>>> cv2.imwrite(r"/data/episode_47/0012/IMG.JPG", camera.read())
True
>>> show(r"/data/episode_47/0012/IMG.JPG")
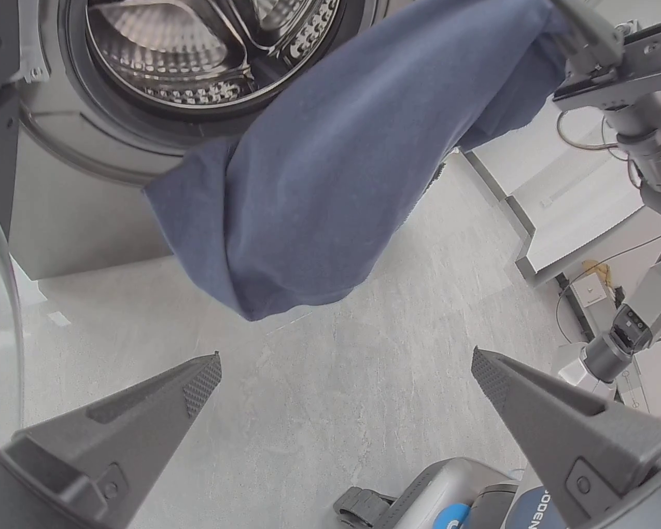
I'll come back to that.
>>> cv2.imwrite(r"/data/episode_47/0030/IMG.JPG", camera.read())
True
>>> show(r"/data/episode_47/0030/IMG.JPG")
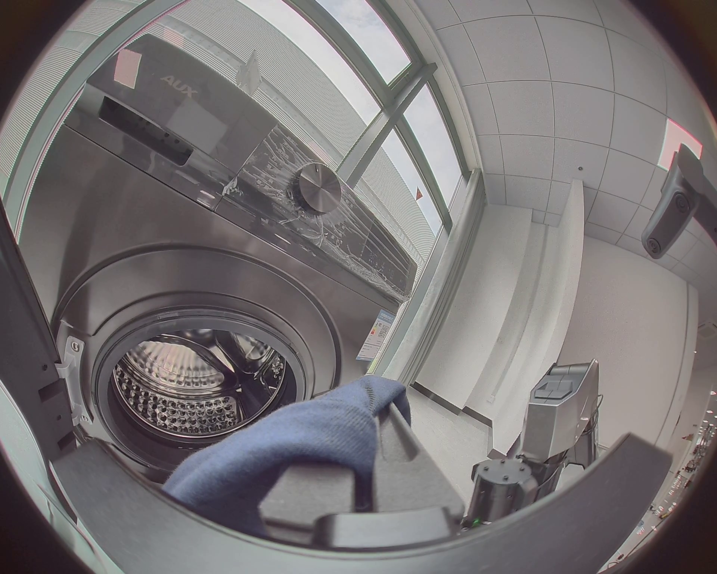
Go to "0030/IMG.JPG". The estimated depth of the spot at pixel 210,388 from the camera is 42 cm.
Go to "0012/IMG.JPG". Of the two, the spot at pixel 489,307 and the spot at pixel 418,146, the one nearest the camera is the spot at pixel 418,146.
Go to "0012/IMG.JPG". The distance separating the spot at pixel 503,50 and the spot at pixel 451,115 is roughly 5 cm.
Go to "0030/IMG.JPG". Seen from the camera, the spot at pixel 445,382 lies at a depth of 205 cm.
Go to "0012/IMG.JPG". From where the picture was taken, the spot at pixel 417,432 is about 64 cm away.
